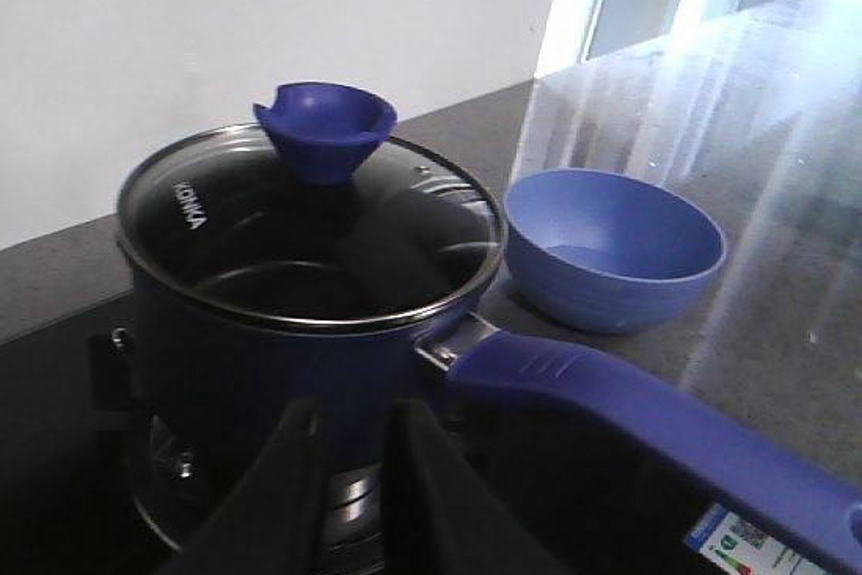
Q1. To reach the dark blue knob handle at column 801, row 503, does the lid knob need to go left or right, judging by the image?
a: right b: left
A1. a

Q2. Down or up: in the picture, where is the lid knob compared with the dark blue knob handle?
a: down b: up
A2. b

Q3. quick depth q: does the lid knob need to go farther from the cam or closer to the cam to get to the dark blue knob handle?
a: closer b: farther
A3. a

